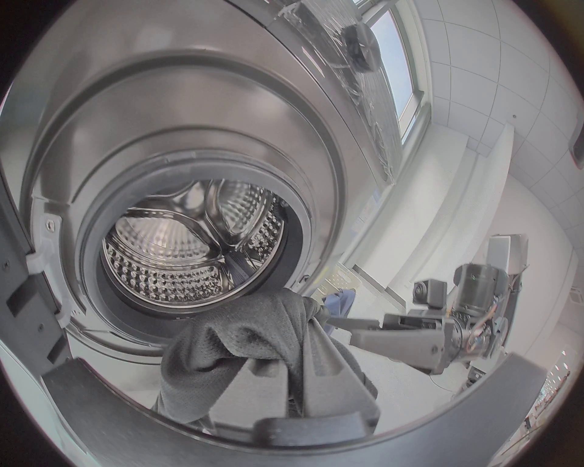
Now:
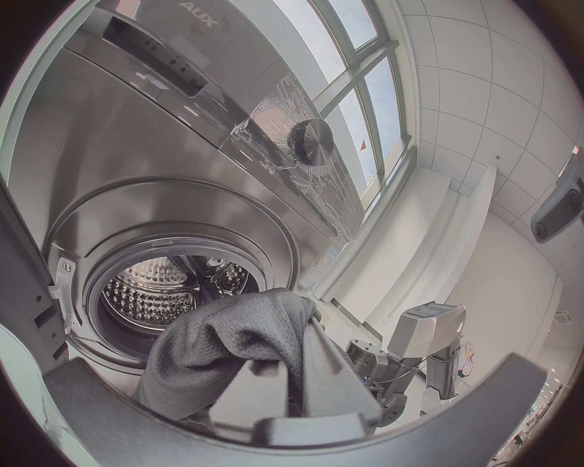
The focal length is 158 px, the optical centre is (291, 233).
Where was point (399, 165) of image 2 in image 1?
[414, 123]
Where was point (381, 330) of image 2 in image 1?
[404, 295]
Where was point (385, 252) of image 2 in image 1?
[406, 215]
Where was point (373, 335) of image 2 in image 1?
[397, 301]
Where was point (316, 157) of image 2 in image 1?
[369, 60]
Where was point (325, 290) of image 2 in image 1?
[347, 256]
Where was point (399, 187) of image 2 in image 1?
[416, 146]
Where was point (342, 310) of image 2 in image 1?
[364, 276]
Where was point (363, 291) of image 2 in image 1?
[385, 255]
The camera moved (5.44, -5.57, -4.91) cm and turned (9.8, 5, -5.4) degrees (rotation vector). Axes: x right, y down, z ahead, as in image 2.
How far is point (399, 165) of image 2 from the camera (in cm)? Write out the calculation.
Same point in image 1: (414, 123)
Lens distortion: too large to triangulate
Depth: about 201.9 cm
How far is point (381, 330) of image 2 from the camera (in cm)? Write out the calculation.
Same point in image 1: (404, 295)
Lens distortion: too large to triangulate
Depth: about 210.8 cm
